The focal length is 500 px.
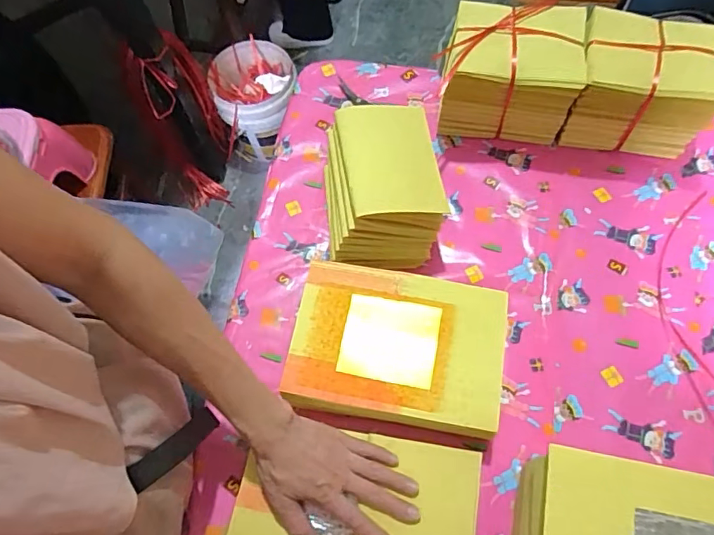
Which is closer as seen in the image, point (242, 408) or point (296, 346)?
point (242, 408)

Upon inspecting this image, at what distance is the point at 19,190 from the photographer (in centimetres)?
31.8

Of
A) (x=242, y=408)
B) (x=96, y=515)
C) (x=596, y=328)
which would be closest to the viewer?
(x=96, y=515)

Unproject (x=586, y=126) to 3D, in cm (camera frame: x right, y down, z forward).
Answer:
(30.3, -18.5, 66.1)

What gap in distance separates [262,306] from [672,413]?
0.49m

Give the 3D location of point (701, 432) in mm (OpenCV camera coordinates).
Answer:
(383, 184, 550)

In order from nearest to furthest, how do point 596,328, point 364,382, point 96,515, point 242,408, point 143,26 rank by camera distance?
point 96,515, point 242,408, point 364,382, point 596,328, point 143,26

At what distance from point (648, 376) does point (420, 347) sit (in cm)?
27.4

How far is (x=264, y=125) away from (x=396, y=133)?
3.034 ft

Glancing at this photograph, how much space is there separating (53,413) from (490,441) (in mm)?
427

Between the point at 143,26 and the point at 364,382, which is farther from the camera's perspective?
the point at 143,26

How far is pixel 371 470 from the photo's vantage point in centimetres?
49.9

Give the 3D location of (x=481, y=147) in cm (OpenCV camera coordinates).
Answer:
(17.7, -16.9, 71.1)

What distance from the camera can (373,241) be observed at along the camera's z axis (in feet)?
1.92

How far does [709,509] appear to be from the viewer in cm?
36.4

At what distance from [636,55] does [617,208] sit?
0.611ft

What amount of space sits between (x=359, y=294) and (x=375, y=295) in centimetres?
1.8

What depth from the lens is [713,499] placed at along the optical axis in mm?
367

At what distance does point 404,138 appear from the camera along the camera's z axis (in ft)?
1.97

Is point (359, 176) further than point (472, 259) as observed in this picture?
No

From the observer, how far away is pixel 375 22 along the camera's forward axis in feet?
5.90

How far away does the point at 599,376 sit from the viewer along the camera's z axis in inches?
22.77

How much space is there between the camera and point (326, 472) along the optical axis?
0.49m
